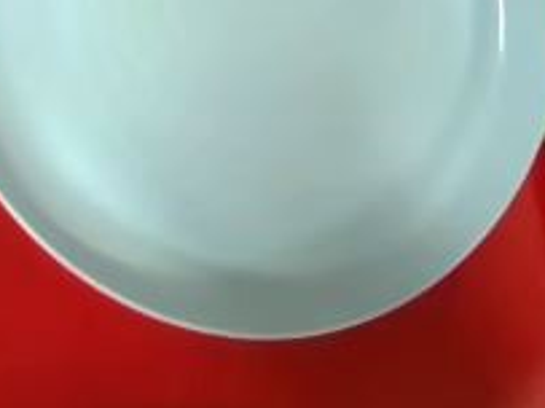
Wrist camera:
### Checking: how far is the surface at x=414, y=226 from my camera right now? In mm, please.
About 259 millimetres.

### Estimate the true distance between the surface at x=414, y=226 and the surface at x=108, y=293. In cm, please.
About 9.7 centimetres.

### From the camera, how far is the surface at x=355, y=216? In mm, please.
About 257 millimetres.

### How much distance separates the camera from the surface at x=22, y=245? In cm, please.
About 21.9 centimetres.

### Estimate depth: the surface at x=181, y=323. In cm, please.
About 21.6 centimetres.

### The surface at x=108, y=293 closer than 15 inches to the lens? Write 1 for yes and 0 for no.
1

